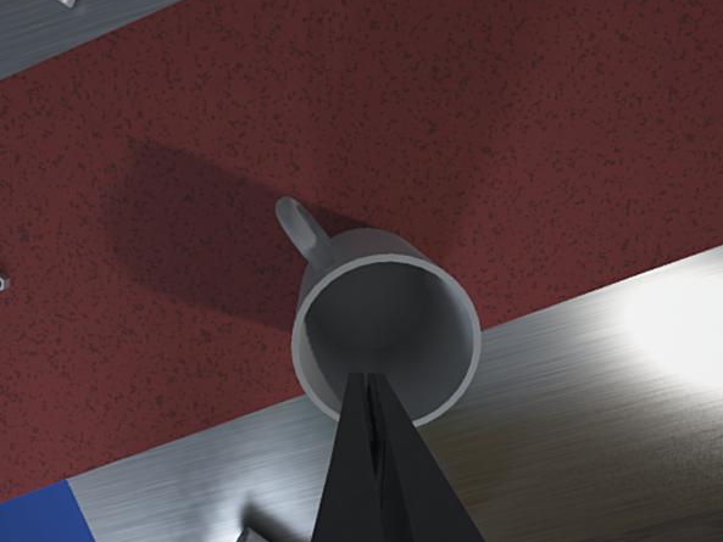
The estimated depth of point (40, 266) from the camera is 250 mm.
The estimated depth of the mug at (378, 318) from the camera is 273 mm.
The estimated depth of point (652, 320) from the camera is 294 mm.
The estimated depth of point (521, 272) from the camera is 279 mm.
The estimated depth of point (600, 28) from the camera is 252 mm.
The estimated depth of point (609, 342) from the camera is 295 mm.
